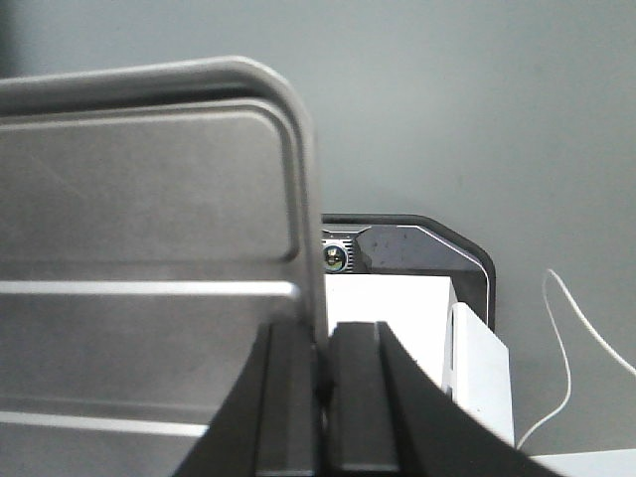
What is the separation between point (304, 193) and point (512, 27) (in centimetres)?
94.2

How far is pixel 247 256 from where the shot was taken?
5.40 inches

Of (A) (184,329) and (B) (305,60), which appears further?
(B) (305,60)

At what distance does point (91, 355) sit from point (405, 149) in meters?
0.81

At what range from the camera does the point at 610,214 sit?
36.13 inches

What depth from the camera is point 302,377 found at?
9.6 cm

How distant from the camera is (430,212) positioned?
1.01 metres

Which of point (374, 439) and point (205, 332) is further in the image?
point (205, 332)

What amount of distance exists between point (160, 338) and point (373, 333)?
7.1 centimetres

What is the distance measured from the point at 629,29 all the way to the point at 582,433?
0.99 m

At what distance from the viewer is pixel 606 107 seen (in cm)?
89.2

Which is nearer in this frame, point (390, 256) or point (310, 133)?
point (310, 133)

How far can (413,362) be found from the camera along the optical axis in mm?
101

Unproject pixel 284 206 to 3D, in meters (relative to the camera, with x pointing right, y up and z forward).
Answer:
(-0.009, 0.004, 0.132)

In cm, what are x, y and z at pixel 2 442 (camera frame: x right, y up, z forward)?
(-11.2, -7.9, 17.6)

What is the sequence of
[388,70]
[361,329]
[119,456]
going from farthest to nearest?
[388,70], [119,456], [361,329]

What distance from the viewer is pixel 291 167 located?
128mm

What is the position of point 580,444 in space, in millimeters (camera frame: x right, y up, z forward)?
(695, -588, 1308)

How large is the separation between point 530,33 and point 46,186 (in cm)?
95.8

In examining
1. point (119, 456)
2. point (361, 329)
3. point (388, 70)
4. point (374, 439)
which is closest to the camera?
point (374, 439)

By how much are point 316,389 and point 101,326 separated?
0.09 meters

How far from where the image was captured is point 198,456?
7.3cm

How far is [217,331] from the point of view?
0.472 feet
